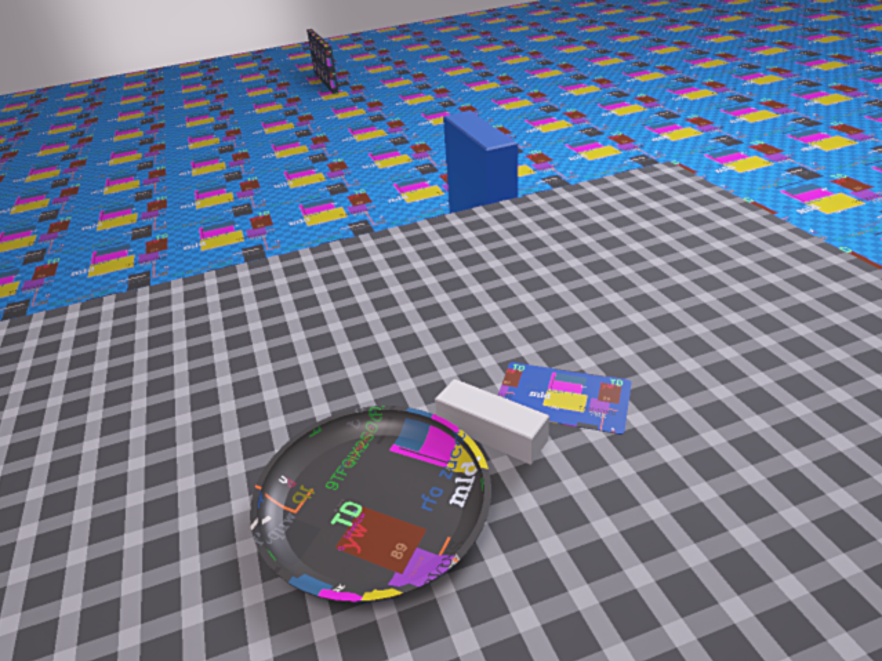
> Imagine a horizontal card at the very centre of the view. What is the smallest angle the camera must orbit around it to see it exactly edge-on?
36 deg
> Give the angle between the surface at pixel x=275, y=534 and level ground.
29 deg
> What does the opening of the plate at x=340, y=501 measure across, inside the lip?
132 millimetres
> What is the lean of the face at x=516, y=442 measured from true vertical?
0 deg
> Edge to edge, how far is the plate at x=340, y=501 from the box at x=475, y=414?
5 millimetres
